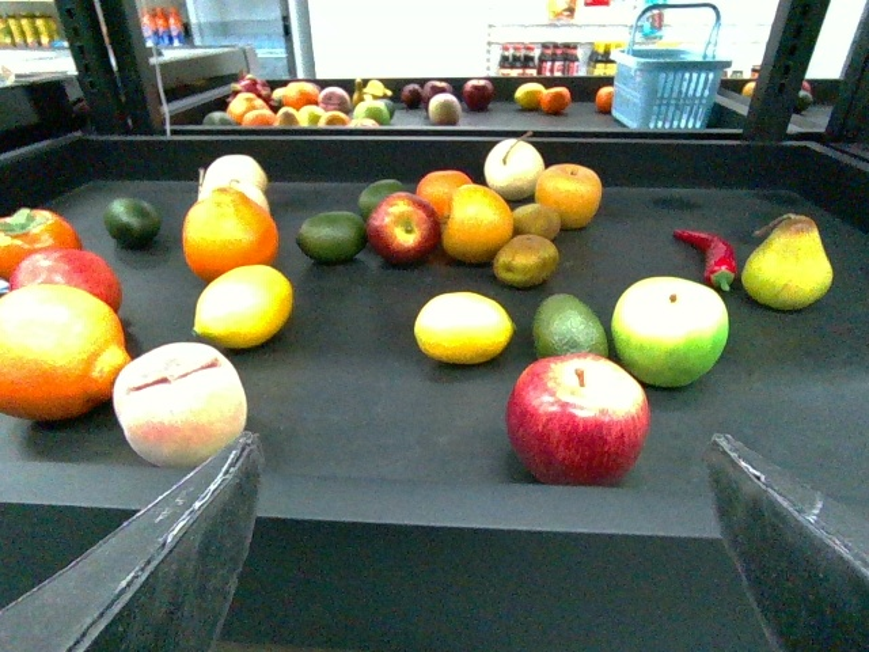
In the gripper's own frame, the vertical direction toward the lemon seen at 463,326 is down.
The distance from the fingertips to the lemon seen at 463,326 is 339 mm.
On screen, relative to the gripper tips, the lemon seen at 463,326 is higher.
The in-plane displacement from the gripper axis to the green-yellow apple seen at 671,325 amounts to 165 mm right and 124 mm down.
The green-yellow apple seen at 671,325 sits 397 mm from the camera.
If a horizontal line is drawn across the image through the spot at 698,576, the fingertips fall above it.
